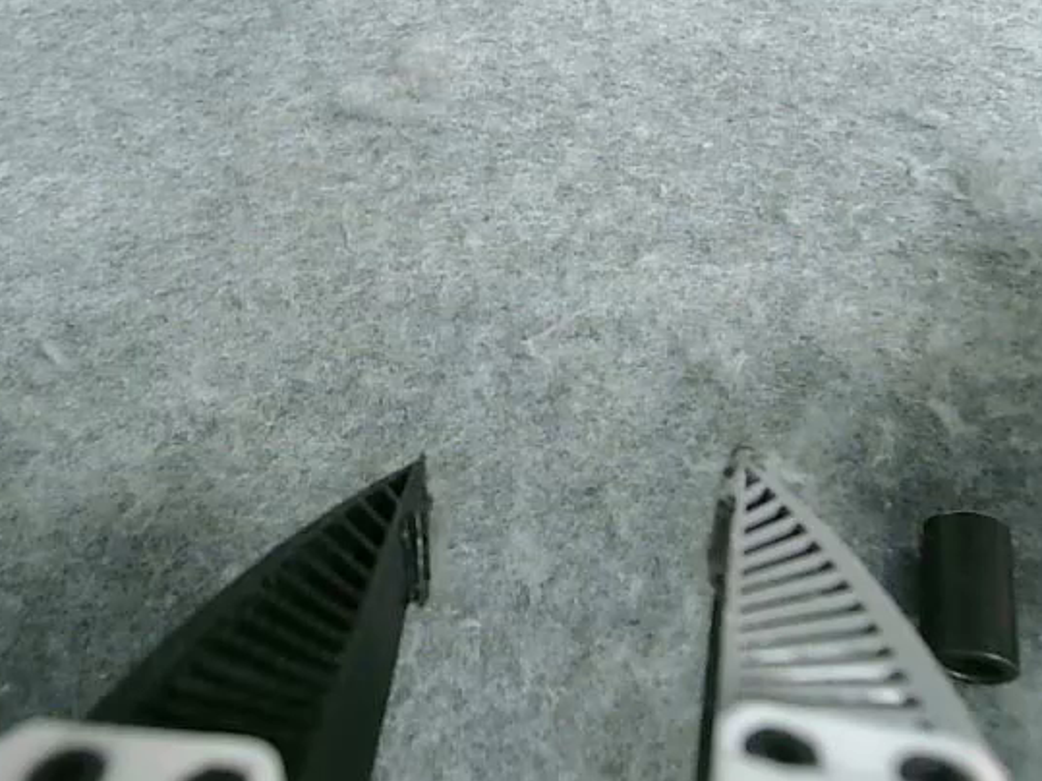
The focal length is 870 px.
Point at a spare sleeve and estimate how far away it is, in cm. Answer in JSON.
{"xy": [969, 594], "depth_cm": 18.2}
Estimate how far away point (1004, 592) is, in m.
0.182
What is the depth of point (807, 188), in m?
0.272
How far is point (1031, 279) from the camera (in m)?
0.249
